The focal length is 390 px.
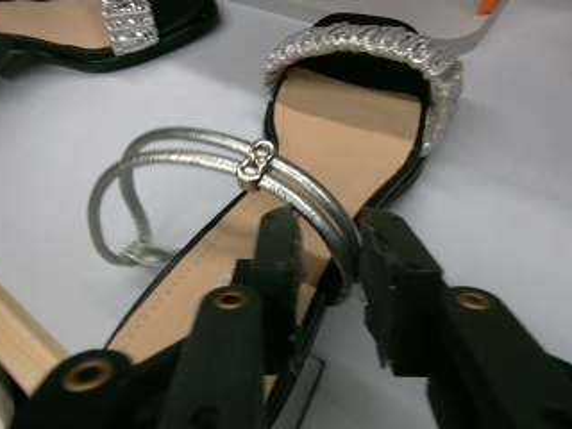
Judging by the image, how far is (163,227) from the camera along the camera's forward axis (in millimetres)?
190

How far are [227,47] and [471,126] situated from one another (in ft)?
0.539

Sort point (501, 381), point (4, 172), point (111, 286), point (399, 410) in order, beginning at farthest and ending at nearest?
point (4, 172), point (111, 286), point (399, 410), point (501, 381)

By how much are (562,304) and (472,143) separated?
83 mm

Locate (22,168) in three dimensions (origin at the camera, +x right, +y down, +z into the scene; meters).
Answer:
(-0.155, -0.027, 0.231)

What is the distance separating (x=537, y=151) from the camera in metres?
0.179

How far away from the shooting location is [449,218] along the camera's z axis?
0.168m

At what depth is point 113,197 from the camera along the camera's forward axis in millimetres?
206

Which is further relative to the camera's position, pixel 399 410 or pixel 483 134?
pixel 483 134

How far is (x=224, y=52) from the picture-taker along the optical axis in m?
0.260

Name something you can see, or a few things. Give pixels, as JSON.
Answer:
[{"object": "silver ankle strap", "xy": [292, 183]}, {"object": "beaded toe bands", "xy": [367, 45]}]

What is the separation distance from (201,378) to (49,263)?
0.172 metres

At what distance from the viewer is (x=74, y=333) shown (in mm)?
168

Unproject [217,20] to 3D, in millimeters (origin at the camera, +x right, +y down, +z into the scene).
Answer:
(-50, -141, 283)

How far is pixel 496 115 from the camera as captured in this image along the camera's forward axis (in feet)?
0.637

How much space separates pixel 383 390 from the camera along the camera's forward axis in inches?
5.37

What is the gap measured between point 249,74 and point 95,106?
10.1cm

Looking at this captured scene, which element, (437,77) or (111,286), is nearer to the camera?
(437,77)
